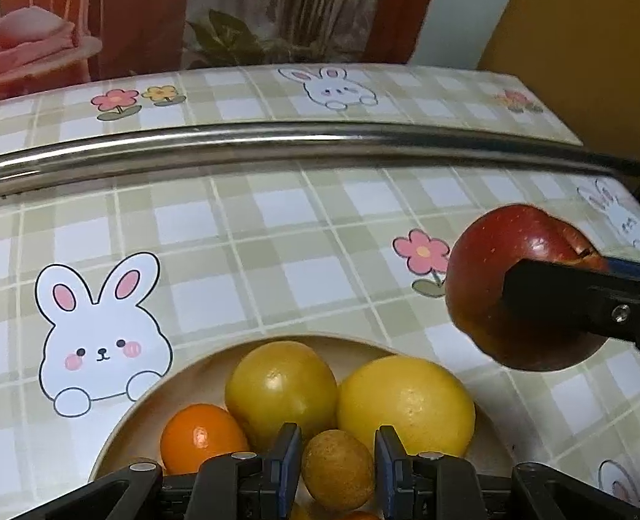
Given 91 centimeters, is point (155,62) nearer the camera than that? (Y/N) Y
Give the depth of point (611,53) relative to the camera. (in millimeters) 477 millimeters
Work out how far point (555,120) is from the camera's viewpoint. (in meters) 0.515 meters
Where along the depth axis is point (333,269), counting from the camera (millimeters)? 271 millimeters
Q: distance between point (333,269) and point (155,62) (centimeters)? 46.9 centimeters
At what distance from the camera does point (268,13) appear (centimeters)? 57.7 centimeters
